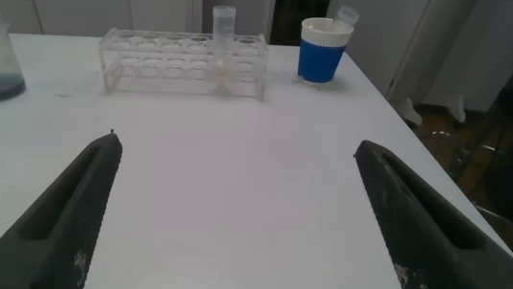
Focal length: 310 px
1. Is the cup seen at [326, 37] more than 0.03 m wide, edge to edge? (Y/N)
Y
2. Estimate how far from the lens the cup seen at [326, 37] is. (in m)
about 0.454 m
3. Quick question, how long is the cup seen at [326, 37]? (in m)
about 0.104 m
